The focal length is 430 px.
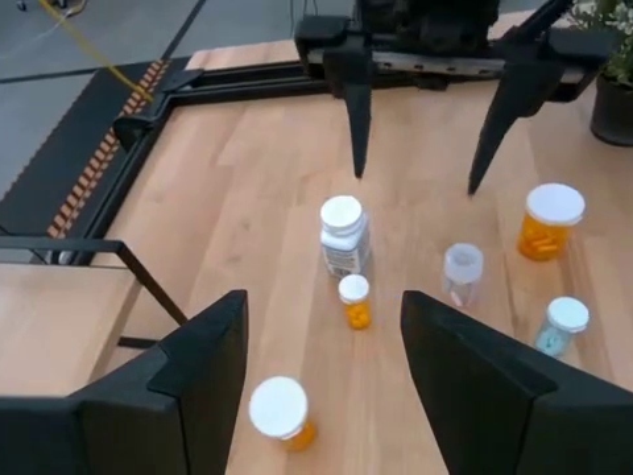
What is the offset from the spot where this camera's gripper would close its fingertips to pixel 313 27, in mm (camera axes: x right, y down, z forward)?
(-5, -154, 163)

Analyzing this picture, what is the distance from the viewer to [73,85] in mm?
2749

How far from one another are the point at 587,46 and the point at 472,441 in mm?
249

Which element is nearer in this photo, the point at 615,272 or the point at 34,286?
the point at 34,286

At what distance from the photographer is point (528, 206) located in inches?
15.61

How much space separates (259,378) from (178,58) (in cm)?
265.4

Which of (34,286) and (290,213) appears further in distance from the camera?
(290,213)

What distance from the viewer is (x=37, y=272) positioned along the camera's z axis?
329 mm

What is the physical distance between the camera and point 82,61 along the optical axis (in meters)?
2.938

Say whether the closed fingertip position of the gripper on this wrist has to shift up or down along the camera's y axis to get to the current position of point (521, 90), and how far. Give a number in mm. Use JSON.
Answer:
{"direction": "up", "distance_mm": 105}

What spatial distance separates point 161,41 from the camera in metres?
2.890

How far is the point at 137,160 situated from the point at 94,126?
2.040 metres

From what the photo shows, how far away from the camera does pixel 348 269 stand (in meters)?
0.441

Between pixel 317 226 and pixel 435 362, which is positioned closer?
pixel 435 362

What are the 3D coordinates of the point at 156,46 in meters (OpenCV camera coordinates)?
(-1.096, -1.302, 2.844)

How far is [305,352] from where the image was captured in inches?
16.13

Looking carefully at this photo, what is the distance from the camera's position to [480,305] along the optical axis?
0.412 meters

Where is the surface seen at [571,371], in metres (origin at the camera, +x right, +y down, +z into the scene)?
(0.039, 0.021, 0.068)

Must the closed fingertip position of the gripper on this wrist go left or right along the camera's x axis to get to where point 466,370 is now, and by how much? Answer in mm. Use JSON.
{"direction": "right", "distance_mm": 24}

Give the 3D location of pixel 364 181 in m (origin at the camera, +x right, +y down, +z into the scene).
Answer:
(0.059, -0.070, 0.539)

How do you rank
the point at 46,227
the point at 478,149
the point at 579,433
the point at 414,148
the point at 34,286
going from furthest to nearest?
the point at 46,227, the point at 414,148, the point at 34,286, the point at 478,149, the point at 579,433

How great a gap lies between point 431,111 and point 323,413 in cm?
42.7

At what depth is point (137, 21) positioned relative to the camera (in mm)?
3183

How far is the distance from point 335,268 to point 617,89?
0.335 m

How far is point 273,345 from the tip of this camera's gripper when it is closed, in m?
0.325

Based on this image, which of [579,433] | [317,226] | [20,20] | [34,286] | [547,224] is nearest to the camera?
[579,433]
